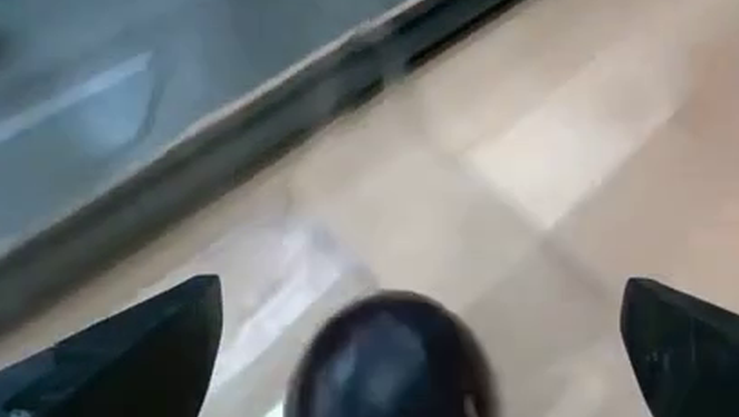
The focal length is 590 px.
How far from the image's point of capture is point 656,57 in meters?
0.310

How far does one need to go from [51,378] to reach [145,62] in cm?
22.1

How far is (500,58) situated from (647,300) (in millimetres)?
218

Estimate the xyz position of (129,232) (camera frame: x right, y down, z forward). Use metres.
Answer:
(-0.089, 0.009, 0.219)

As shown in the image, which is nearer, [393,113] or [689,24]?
[393,113]

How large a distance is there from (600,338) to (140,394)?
196mm

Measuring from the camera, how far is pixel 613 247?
25.0 cm

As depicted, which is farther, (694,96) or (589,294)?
(694,96)

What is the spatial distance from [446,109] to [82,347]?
8.75 inches

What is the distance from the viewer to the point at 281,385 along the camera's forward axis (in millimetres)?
207

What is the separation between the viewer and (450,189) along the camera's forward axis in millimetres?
254

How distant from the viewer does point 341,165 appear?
0.830ft

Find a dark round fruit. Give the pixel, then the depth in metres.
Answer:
[392,405], 0.151 metres

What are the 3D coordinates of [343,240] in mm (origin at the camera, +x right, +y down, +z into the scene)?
(-11, 13, 236)

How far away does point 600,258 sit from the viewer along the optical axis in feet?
0.811

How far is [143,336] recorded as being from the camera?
0.079 metres

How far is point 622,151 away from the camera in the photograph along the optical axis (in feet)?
0.907

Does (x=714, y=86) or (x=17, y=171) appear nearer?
(x=17, y=171)
